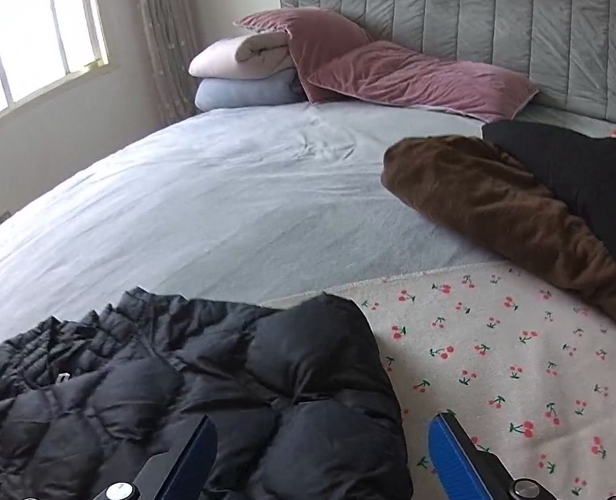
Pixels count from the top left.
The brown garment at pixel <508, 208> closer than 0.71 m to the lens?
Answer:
yes
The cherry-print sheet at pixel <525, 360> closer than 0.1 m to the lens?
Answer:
no
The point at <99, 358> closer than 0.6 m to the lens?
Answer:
yes
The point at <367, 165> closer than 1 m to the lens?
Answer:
yes
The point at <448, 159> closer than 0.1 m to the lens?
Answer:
no
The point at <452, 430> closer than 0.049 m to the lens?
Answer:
no
